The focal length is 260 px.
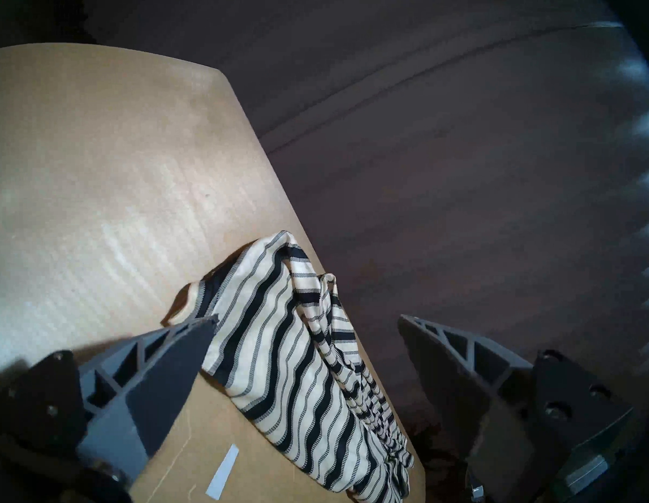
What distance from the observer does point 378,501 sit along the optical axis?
13.67 inches

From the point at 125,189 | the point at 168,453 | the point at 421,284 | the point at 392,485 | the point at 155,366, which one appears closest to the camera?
the point at 155,366

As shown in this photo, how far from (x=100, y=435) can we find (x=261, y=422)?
20.8 centimetres

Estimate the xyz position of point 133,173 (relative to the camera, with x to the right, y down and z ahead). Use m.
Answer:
(-0.151, -0.062, 0.187)

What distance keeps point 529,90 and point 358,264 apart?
84.3cm

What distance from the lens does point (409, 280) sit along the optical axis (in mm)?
1035

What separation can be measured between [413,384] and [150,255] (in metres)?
1.371

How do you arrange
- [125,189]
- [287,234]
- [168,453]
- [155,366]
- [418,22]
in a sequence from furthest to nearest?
[418,22] > [287,234] > [125,189] > [168,453] > [155,366]

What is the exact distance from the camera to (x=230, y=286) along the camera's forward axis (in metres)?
0.225

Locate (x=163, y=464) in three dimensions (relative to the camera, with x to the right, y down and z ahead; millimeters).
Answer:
(-101, 136, 136)

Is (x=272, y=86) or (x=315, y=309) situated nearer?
(x=315, y=309)

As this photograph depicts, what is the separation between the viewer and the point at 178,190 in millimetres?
228

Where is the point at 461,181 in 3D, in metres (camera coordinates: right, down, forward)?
(0.461, -0.235, 0.857)

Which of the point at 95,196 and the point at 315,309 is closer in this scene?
the point at 95,196

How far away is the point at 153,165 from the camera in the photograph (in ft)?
0.679

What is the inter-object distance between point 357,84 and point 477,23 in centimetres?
43.0

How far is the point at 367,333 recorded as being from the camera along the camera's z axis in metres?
1.180

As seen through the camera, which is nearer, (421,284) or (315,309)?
(315,309)

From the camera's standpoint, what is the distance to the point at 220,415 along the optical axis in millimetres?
192

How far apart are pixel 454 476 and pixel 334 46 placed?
1.831 m

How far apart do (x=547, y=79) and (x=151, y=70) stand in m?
1.066

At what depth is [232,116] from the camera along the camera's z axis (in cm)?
35.5

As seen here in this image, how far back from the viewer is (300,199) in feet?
3.269
